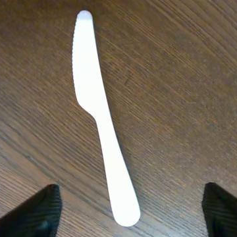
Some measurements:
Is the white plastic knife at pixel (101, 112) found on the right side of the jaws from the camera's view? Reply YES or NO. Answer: NO
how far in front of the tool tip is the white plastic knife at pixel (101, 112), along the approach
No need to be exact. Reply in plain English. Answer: Counting only the direction the gripper points, the white plastic knife at pixel (101, 112) is ahead of the jaw tips by 3 in.
